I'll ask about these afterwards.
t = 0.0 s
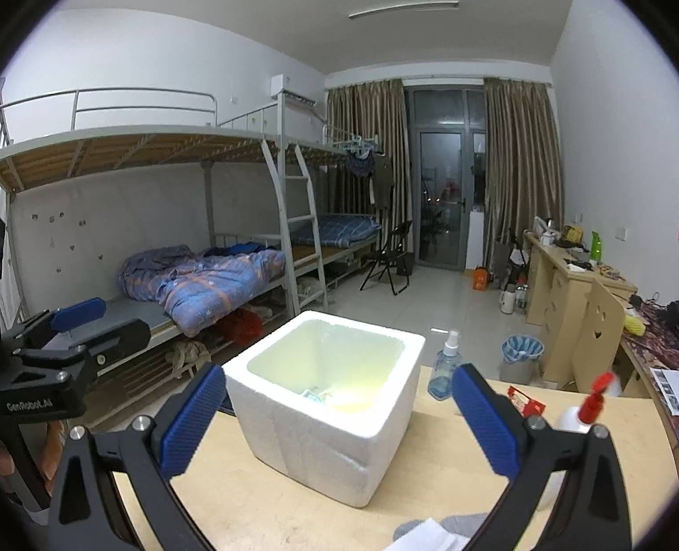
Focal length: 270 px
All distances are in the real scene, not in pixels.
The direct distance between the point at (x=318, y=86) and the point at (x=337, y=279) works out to 3.03 m.
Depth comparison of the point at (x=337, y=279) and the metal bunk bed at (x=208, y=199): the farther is the point at (x=337, y=279).
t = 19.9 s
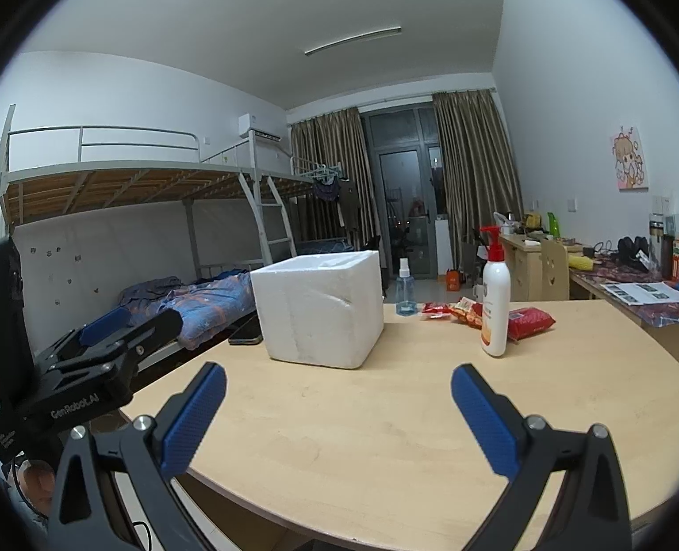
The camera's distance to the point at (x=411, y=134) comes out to 3.56 m.
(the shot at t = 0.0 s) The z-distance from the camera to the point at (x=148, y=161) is 1.62 m.
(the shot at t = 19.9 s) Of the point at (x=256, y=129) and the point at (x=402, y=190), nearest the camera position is the point at (x=256, y=129).
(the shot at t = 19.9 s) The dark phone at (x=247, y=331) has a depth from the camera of 0.59 m.
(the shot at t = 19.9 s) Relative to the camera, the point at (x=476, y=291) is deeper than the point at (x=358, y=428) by 2.38 m.
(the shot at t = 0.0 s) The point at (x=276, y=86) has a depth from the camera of 2.66 m.
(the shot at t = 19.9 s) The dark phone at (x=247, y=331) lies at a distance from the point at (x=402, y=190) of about 3.67 m.
